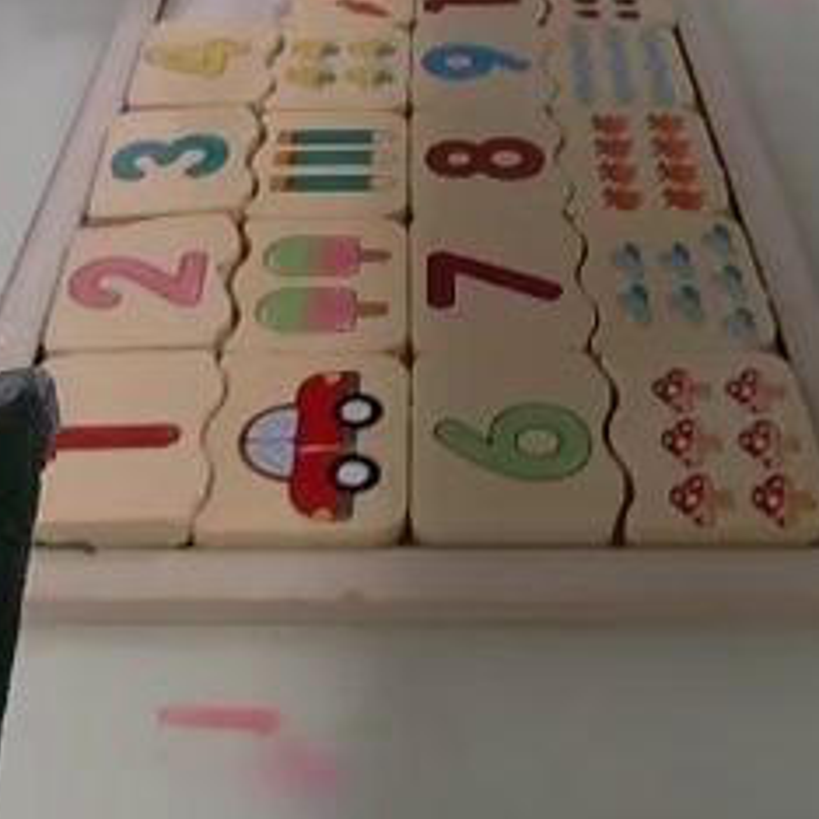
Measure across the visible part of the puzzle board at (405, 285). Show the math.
Actual size: about 13.0 cm
Edge pixels: (8, 285), (813, 285)
Apparent size = 813 - 8 = 805 px
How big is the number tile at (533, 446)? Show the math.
Actual size: about 2.6 cm
Edge pixels: (418, 446), (607, 446)
Apparent size = 607 - 418 = 189 px
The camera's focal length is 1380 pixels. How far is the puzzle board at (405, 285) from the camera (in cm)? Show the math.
Depth = focal length * actual size / apparent size = 1380 * 13.0 / 805 = 22.3 cm
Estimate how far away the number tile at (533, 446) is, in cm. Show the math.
Depth = focal length * actual size / apparent size = 1380 * 2.6 / 189 = 19.0 cm
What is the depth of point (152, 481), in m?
0.184
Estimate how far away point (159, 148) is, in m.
0.256
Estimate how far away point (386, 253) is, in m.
0.226
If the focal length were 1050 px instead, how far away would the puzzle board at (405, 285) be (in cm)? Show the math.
Depth = focal length * actual size / apparent size = 1050 * 13.0 / 805 = 17.0 cm
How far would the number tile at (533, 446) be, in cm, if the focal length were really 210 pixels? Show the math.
Depth = focal length * actual size / apparent size = 210 * 2.6 / 189 = 2.9 cm
